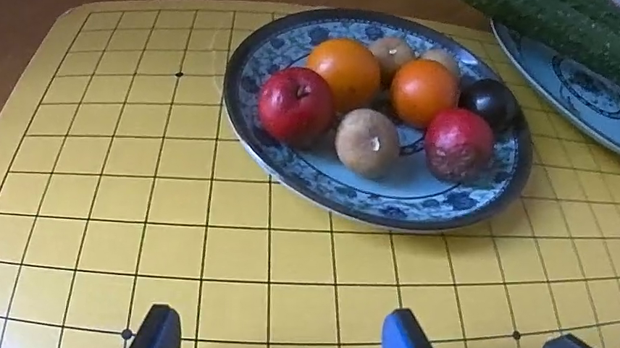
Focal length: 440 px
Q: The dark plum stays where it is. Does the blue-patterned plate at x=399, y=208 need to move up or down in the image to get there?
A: up
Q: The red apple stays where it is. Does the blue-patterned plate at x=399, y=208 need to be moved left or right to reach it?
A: left
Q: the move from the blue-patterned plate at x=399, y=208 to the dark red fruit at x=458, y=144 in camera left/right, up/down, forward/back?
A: right 0.9 inches / up 1.0 inches / back 0.2 inches
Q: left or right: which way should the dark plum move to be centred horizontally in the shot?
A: left
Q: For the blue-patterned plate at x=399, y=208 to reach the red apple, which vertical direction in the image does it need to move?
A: up
